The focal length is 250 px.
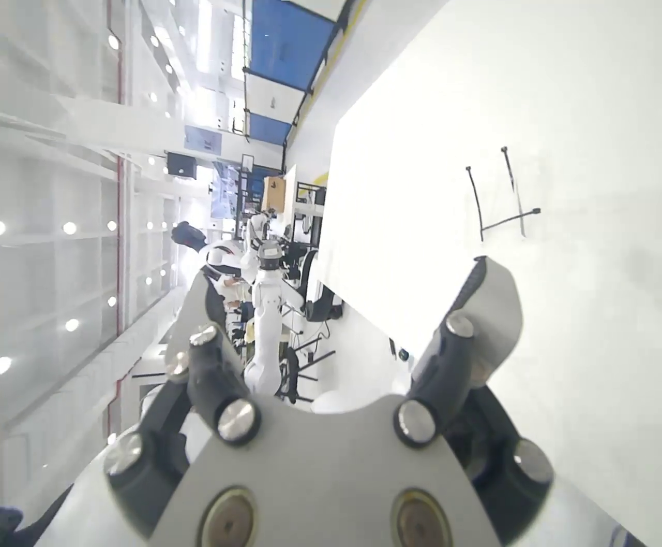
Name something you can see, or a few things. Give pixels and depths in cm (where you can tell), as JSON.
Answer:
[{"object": "zip ties", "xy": [478, 201]}, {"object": "white table", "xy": [569, 129], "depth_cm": 22.4}]

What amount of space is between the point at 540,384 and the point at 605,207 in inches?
6.74

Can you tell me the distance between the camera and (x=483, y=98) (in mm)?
308

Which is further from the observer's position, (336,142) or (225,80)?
(225,80)

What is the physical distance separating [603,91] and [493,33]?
0.578ft

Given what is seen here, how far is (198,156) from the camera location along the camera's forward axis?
16.044 ft

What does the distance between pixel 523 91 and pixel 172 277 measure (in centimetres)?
655.8

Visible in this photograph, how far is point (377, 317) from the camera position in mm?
509

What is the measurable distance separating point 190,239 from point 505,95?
83.69 inches

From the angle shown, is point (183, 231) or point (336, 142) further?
point (183, 231)

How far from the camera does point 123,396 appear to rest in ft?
14.643

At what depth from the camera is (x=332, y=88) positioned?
2863 millimetres

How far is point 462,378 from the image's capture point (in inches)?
2.65

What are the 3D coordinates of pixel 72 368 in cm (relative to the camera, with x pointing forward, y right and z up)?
(344.0, -398.6, -159.0)

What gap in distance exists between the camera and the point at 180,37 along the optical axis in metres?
4.195

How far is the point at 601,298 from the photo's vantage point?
19.7 cm

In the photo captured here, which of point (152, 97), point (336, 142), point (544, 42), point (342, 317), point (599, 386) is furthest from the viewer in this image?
point (152, 97)

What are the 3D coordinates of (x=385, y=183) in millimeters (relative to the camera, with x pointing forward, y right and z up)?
(519, 111, 176)
